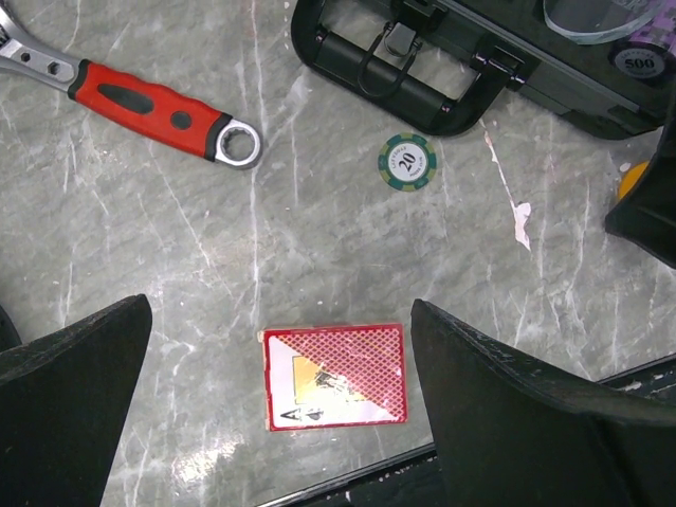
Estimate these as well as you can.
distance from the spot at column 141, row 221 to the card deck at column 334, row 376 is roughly 16.8 cm
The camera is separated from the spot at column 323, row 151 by 31.8 cm.
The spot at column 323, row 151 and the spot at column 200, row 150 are 8.4 cm apart.
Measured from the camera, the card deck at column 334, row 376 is 29.4 cm away.
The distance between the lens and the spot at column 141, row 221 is 30.5 cm.
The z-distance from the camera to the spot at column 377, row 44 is 29.4 cm.
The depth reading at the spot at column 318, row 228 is 31.6 cm.
